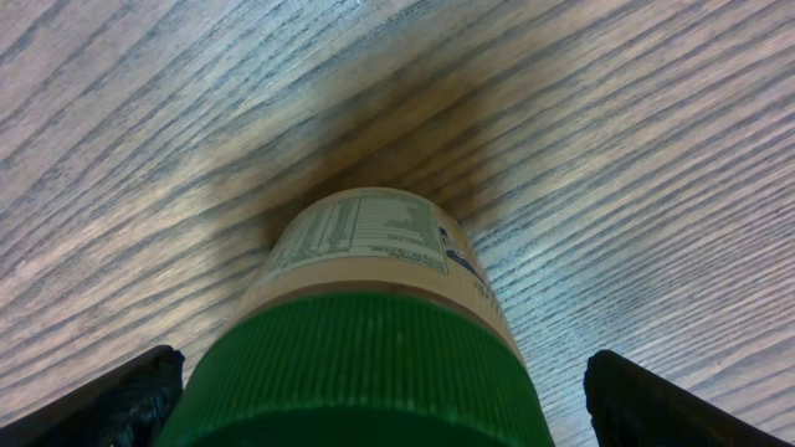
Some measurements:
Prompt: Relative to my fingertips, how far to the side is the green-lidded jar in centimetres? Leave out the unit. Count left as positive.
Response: 0.4

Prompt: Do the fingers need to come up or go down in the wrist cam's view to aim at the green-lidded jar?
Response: up

